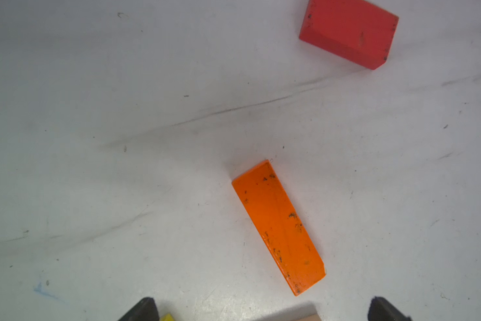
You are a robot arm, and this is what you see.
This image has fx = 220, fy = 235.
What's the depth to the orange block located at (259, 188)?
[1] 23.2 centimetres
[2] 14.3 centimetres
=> [2] 14.3 centimetres
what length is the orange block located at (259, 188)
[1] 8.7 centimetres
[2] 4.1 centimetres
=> [1] 8.7 centimetres
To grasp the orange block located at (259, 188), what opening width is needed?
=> 2.8 centimetres
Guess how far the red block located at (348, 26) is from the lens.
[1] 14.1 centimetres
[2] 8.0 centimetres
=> [1] 14.1 centimetres
